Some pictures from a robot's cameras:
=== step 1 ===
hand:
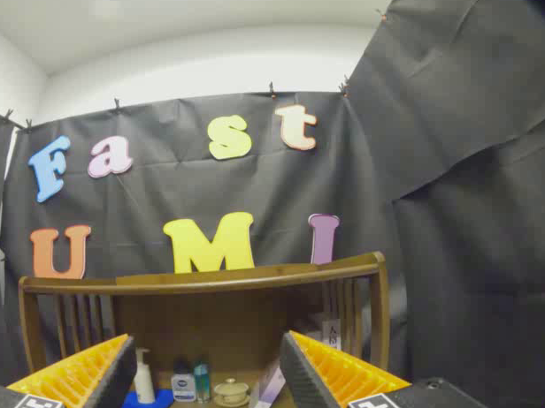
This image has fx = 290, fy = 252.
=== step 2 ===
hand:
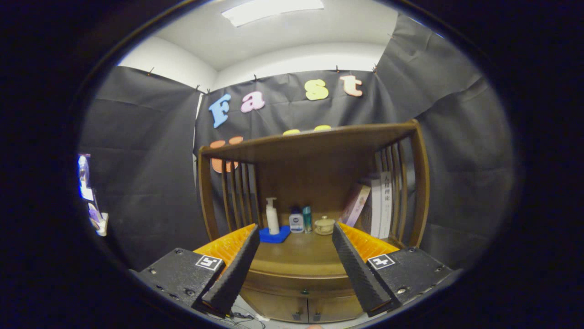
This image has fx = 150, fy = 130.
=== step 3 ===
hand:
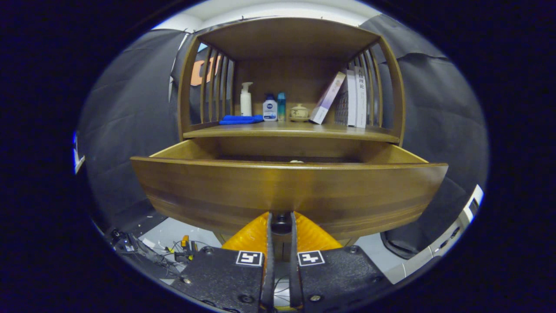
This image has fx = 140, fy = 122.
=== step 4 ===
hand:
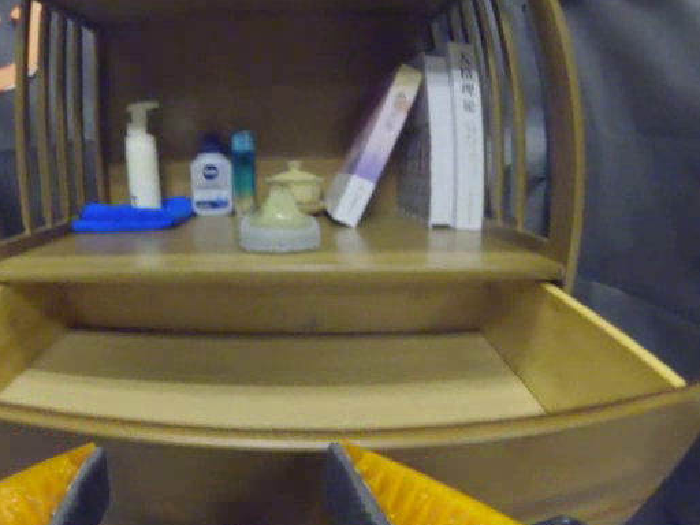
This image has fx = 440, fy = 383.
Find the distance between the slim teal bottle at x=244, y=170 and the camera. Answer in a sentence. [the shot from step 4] The slim teal bottle at x=244, y=170 sits 0.618 m from the camera.
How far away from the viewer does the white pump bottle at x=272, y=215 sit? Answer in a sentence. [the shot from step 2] The range from the camera to the white pump bottle at x=272, y=215 is 0.575 m.
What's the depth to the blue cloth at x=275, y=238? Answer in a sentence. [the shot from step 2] From where the picture was taken, the blue cloth at x=275, y=238 is about 0.497 m away.
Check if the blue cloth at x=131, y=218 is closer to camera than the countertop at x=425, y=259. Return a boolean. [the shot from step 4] False
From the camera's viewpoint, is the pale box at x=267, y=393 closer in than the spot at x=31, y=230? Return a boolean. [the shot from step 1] True
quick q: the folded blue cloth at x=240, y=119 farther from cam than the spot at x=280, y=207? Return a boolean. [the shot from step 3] True
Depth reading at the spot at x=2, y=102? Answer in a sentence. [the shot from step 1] The scene depth at the spot at x=2, y=102 is 1.278 m.
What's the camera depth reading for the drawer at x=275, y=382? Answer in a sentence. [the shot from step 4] The drawer at x=275, y=382 sits 0.376 m from the camera.
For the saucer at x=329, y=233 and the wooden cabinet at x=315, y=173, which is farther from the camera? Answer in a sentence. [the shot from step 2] Comparing the wooden cabinet at x=315, y=173 and the saucer at x=329, y=233, the more distant object is the wooden cabinet.
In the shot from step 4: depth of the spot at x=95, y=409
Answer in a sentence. From where the picture was taken, the spot at x=95, y=409 is about 0.291 m away.
